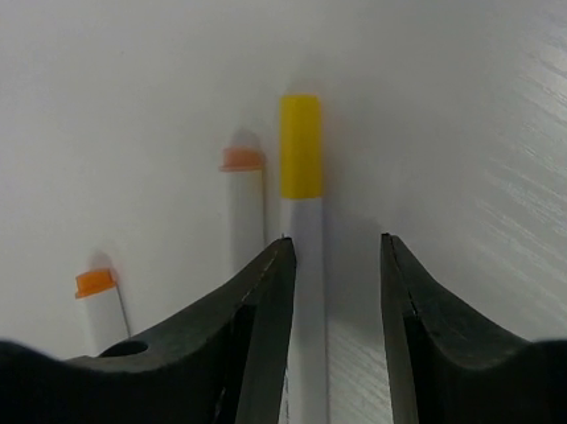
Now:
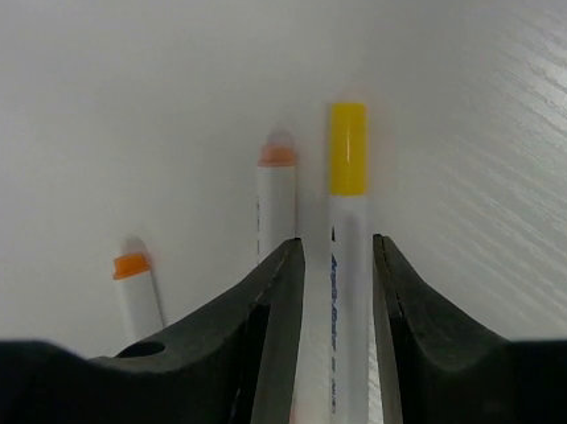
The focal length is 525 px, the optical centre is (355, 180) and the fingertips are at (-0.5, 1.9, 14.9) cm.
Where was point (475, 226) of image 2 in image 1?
[464, 232]
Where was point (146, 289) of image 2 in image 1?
[112, 307]
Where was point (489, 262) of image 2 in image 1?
[482, 272]
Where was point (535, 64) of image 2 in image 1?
[528, 45]
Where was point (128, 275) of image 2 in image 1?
[92, 293]
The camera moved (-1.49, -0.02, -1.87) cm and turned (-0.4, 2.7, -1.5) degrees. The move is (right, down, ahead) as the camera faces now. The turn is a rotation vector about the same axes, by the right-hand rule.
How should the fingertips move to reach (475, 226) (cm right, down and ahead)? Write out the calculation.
Same point in image 1: (464, 232)
Lens distortion: small
With the camera's turn undone = (464, 232) rotated by (0.4, -2.7, 1.5) degrees = (437, 230)
Parallax in x = 437 − 475 = -38 px
Pixels from centre = 437 − 355 = 82 px
Depth = (focal length × move right − pixels from centre × move ahead) / parallax = (525 × (-1.49) − 82 × (-1.87)) / (-38) = (-782.25 − (-153.34)) / (-38) = -628.91 / (-38) = 16.6 cm
Right of the camera = (x − centre x) × depth / focal length = (475 − 355) × 16.6 / 525 = 3.8 cm
Down from the camera = (y − centre y) × depth / focal length = (226 − 180) × 16.6 / 525 = 1.5 cm
From the fingertips = (right, down, depth) − fingertips = (3.8, 1.5, 16.6) − (-0.5, 1.9, 14.9) = (4.3, -0.4, 1.7) cm
Is that point where the fingertips would close? maybe
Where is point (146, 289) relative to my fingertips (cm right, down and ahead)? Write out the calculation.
Same point in image 1: (112, 307)
Lens distortion: small
With the camera's turn undone = (112, 307) rotated by (0.4, -2.7, 1.5) degrees = (78, 299)
Parallax in x = 78 − 146 = -68 px
Pixels from centre = 78 − 355 = -277 px
Depth = (focal length × move right − pixels from centre × move ahead) / parallax = (525 × (-1.49) − (-277) × (-1.87)) / (-68) = (-782.25 − 517.99) / (-68) = -1300.24 / (-68) = 19.1 cm
Right of the camera = (x − centre x) × depth / focal length = (146 − 355) × 19.1 / 525 = -7.6 cm
Down from the camera = (y − centre y) × depth / focal length = (289 − 180) × 19.1 / 525 = 4.0 cm
From the fingertips = (right, down, depth) − fingertips = (-7.6, 4.0, 19.1) − (-0.5, 1.9, 14.9) = (-7.1, 2.1, 4.2) cm
Is that point where the fingertips would close? no
